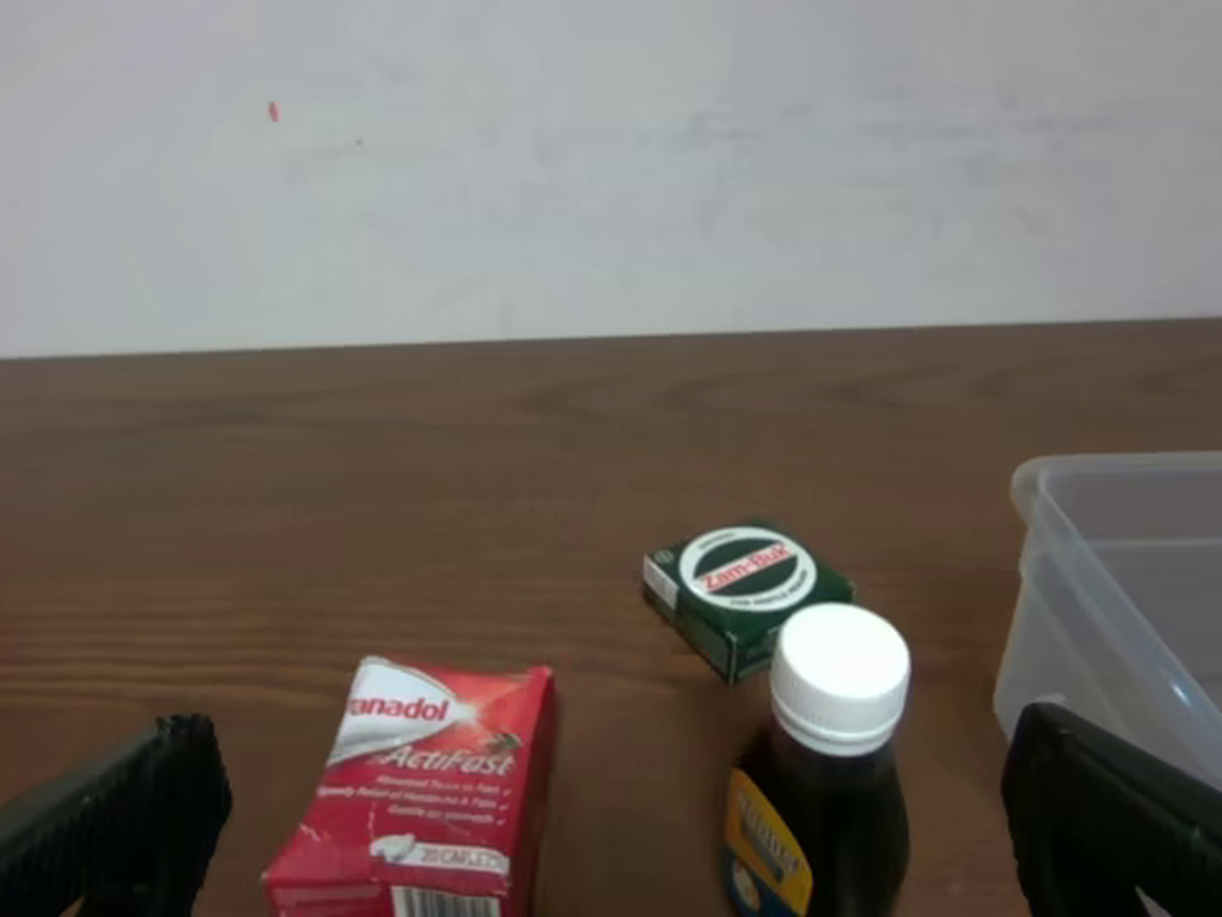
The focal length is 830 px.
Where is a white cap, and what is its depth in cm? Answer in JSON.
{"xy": [838, 673], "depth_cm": 18.1}
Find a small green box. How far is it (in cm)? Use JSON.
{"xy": [737, 574], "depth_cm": 34.4}
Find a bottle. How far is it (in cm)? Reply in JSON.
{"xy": [818, 836], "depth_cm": 19.7}
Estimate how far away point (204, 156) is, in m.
0.574
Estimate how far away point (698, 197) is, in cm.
57.3
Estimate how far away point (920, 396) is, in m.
0.525
